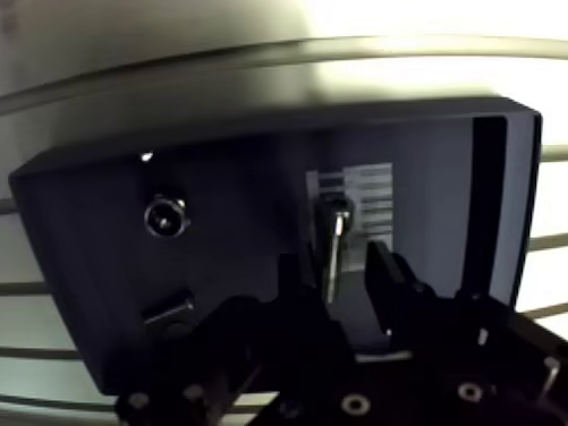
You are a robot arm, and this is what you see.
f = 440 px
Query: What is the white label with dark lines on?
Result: It is on the bottom of the dark tray.
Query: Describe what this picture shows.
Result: A dark gripper reaches over a dark, shallow tray holding a few small shiny metal parts, with a white label on the tray's bottom and pale, ridged material around it.
Query: Find the real distance, not the image one, between pixel column 398, row 32 and the black tray at column 69, row 261. [cm] Use a full sentence.
Result: The straight-line distance between pixel column 398, row 32 and the black tray at column 69, row 261 is 17.2 centimetres.
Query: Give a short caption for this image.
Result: Gripper over metal parts in a dark tray
Query: Work out how far pixel column 247, row 196 is from the camera's viewpoint. [cm] Use a full sentence.
Result: Pixel column 247, row 196 sits 17.9 centimetres from the camera.
Query: distance camera the black tray at column 69, row 261
[cm] Use a full sentence.
Result: From where the picture was taken, the black tray at column 69, row 261 is about 18.0 centimetres away.
Query: How far do you reckon pixel column 520, row 219 is from the point at column 167, row 215? [cm] Use a full sentence.
Result: distance from pixel column 520, row 219 to the point at column 167, row 215 is roughly 14.8 centimetres
